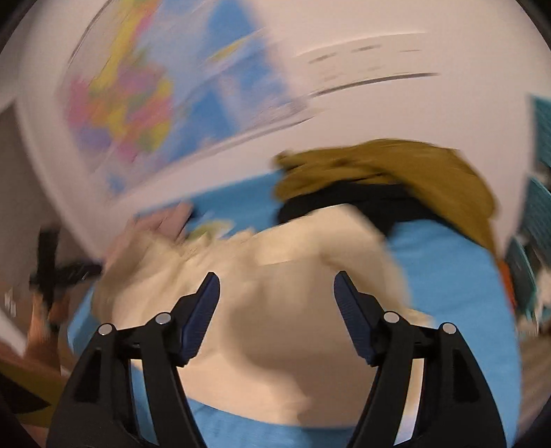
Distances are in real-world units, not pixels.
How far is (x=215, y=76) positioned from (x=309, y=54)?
0.20m

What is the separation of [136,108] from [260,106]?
0.36m

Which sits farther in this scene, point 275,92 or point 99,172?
point 99,172

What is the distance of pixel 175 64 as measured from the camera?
1.145 ft

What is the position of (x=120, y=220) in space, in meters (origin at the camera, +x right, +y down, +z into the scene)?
(-0.710, -0.015, 0.812)

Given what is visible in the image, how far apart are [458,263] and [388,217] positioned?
113mm

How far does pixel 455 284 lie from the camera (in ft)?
0.54

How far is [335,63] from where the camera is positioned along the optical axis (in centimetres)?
30.5

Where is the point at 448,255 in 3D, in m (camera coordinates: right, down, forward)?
(0.202, 0.038, 0.192)

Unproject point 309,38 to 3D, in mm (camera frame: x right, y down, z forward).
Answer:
(62, -335, 283)

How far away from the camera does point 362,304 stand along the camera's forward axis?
0.255 feet

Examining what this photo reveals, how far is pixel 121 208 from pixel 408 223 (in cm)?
97.1

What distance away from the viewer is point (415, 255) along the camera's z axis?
0.710 feet

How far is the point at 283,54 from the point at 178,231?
0.48 meters

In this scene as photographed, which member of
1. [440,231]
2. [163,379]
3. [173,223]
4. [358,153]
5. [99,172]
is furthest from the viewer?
[99,172]

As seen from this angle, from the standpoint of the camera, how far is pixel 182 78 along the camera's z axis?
372 mm

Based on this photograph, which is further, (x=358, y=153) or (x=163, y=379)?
(x=358, y=153)

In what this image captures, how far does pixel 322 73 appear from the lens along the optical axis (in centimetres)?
32.5

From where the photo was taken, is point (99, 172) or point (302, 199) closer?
point (302, 199)

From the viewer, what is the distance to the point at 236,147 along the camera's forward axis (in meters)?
0.47

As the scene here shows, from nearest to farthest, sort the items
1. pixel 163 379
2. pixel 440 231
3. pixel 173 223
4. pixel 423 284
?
pixel 163 379, pixel 423 284, pixel 440 231, pixel 173 223

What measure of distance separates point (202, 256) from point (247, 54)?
15.06 inches

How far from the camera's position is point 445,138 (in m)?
0.32
